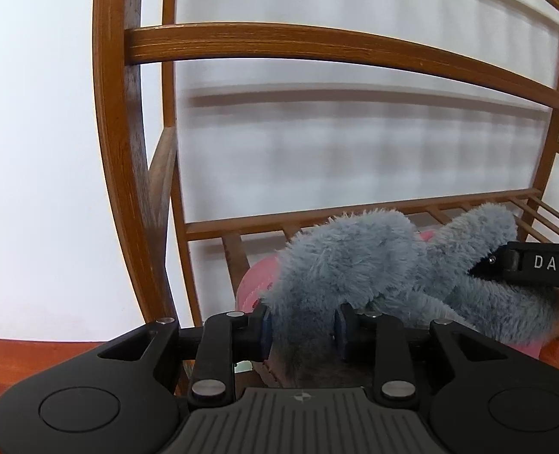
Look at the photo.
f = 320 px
Is the surface at column 241, row 446 further away from the camera than the surface at column 404, row 245? (Y/N)
N

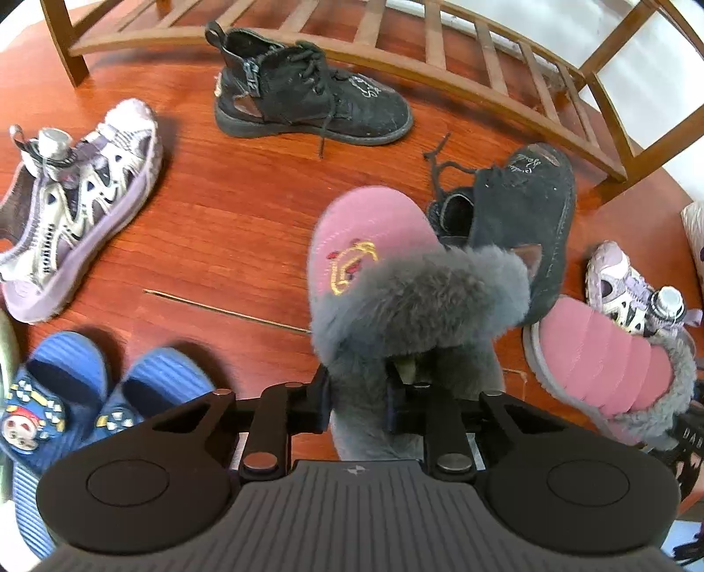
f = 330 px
Is the surface at column 441, row 216 further away from the camera than the surface at column 405, row 163? (Y/N)
N

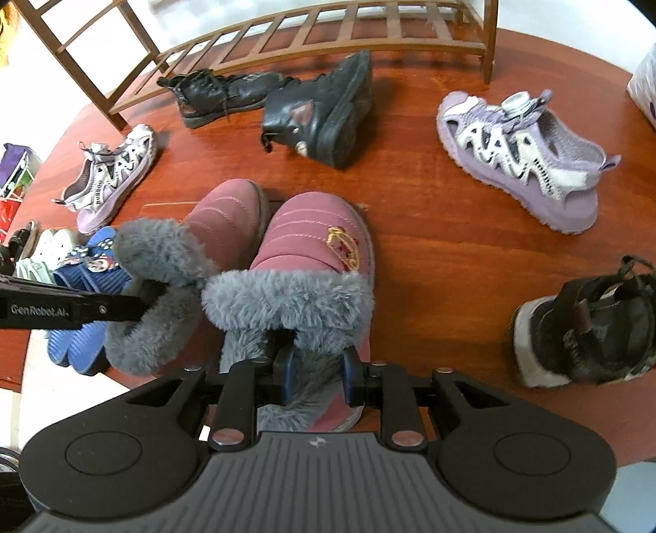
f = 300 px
Is the surface at column 188, row 407 further away from the camera than the surface at column 253, row 23? (Y/N)
N

